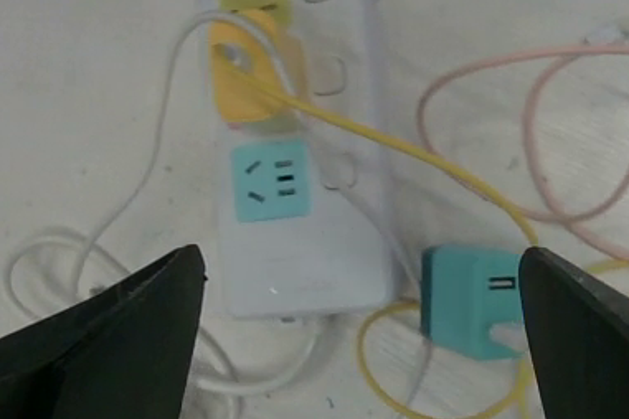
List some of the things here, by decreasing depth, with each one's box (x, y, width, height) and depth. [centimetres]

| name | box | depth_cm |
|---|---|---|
| yellow cable | [221, 63, 317, 183] | 29.6 |
| teal plug adapter | [421, 244, 102, 117] | 25.8 |
| yellow plug | [208, 10, 99, 114] | 24.7 |

